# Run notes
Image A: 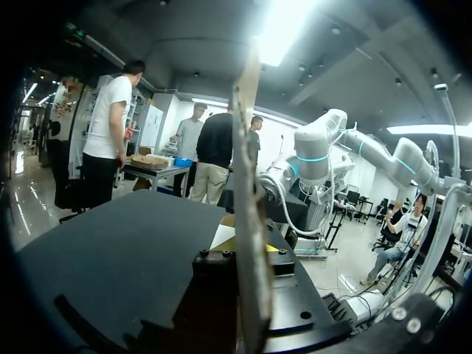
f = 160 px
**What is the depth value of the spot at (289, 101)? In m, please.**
3.84

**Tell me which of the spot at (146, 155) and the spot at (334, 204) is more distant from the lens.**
spot at (334, 204)

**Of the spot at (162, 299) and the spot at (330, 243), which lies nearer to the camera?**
spot at (162, 299)

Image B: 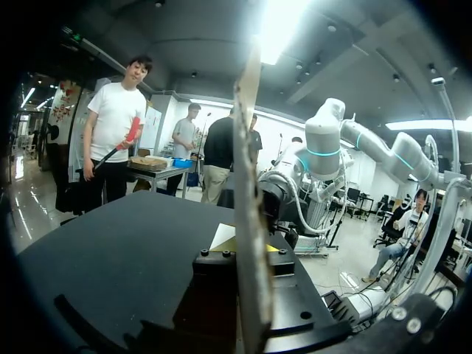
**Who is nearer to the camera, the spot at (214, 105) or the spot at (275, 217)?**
spot at (275, 217)

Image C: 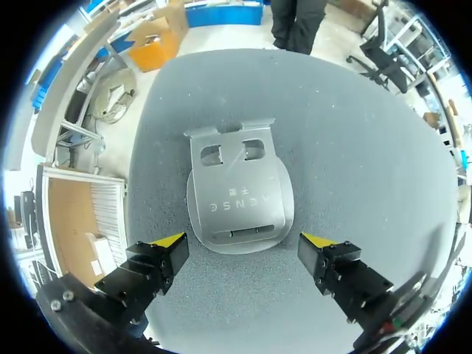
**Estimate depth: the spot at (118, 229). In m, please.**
0.73

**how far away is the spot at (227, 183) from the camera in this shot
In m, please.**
0.11

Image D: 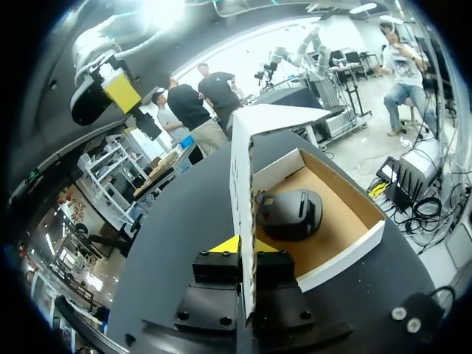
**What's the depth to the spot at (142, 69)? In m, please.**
2.78

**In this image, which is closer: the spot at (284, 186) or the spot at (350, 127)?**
spot at (284, 186)

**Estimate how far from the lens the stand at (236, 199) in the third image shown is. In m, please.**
0.10

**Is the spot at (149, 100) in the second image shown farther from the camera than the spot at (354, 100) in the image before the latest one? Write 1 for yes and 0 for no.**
1

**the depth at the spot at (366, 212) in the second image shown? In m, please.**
3.91

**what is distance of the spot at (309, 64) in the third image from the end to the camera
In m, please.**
2.26

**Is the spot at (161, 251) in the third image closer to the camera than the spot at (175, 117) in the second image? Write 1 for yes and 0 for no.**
1

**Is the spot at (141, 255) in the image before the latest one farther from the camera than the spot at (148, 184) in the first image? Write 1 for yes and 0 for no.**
0

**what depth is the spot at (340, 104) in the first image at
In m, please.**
3.30

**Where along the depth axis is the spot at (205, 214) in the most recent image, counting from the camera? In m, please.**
0.36

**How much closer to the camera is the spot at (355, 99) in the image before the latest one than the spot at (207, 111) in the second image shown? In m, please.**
4.06

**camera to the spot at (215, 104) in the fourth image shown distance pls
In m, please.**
2.17

